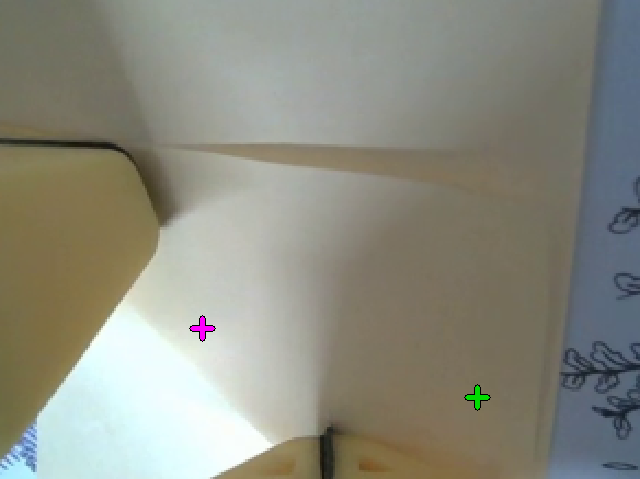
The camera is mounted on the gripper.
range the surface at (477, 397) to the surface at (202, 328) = 4.5 cm
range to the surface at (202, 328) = 9.3 cm
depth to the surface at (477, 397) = 7.6 cm
